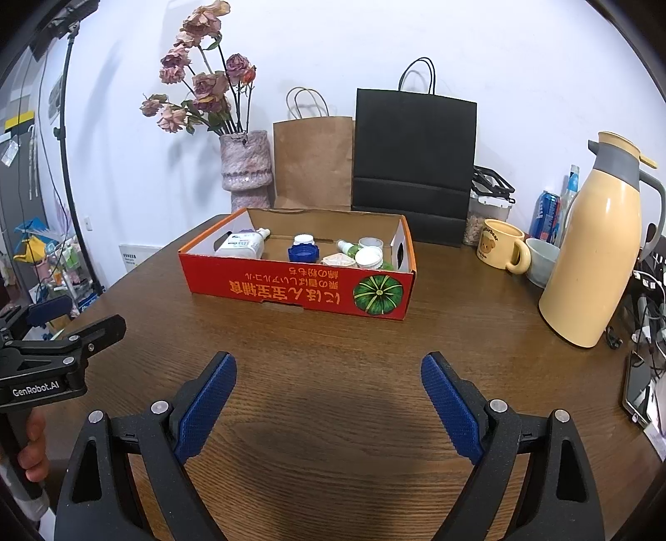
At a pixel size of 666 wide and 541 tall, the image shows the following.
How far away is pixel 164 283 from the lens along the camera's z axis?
0.385 metres

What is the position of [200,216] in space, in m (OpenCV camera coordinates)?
(-0.439, -0.223, 0.771)

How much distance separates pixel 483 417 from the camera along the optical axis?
2.43 inches

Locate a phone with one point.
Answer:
(634, 387)

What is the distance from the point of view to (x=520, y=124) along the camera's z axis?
1.332ft

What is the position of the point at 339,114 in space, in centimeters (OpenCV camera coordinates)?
(2.4, -40.7, 52.3)

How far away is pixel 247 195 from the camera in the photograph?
582mm

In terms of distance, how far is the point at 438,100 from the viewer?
14.68 inches

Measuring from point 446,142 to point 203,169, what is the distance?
2.259 feet

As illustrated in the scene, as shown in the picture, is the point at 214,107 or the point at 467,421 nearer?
the point at 467,421

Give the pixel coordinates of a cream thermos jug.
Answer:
(595, 249)

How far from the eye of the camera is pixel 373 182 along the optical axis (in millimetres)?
494

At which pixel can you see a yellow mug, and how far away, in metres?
(499,246), 0.408 metres

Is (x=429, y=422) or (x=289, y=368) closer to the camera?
(x=429, y=422)

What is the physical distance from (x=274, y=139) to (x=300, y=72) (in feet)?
0.642

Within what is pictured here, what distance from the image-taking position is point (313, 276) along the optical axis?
0.296 metres

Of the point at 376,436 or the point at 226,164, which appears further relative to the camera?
the point at 226,164

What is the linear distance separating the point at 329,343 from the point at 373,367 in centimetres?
5.8

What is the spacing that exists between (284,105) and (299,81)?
79mm

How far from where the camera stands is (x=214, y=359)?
0.095 metres
